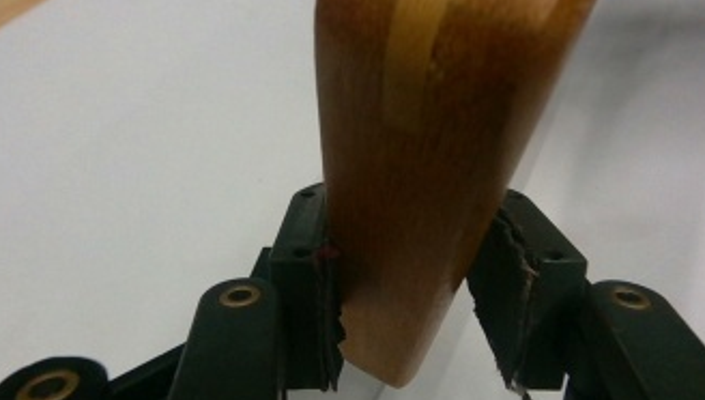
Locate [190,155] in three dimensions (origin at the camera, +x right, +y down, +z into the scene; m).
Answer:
(-0.077, -0.021, 0.224)

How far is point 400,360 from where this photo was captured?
10.3 cm

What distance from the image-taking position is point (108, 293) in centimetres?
18.3

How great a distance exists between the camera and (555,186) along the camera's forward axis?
0.198 m

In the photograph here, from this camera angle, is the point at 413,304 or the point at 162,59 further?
the point at 162,59

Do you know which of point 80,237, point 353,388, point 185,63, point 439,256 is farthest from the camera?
point 185,63

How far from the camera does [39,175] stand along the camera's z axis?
22.4 centimetres

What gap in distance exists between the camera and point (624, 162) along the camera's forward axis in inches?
7.97

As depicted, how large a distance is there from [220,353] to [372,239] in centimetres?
2.9

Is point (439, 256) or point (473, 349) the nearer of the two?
point (439, 256)

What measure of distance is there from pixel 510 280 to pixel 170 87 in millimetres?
230

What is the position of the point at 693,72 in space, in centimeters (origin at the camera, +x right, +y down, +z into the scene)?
(17.4, -6.5, 23.3)

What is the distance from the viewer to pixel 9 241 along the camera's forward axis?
202 millimetres

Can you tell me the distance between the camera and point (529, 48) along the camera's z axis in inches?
1.75

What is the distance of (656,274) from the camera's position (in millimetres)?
170

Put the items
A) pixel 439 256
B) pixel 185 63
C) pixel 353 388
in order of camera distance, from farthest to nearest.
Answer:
pixel 185 63
pixel 353 388
pixel 439 256

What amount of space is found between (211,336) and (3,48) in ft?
1.054

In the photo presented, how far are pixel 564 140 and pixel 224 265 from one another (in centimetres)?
16.0

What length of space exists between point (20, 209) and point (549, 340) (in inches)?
9.01

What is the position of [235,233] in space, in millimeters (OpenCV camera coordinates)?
(-49, 14, 195)

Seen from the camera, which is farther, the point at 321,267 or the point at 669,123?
the point at 669,123

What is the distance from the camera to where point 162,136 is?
0.767 feet

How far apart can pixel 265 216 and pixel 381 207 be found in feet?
0.453
